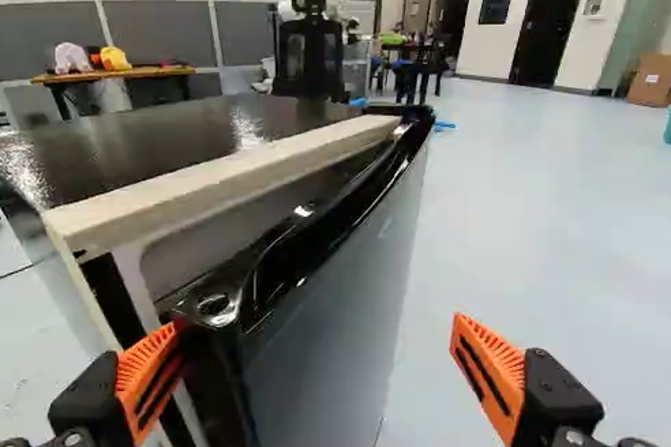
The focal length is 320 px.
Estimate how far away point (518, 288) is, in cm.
132.2
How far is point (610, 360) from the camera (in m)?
1.03
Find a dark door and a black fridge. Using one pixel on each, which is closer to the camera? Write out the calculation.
Dark door: pixel (548, 18), depth ≈ 534.4 cm
Black fridge: pixel (179, 150), depth ≈ 30.3 cm
Depths: 30.3 < 534.4
Closer to the camera: black fridge
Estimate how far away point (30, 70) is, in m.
2.29
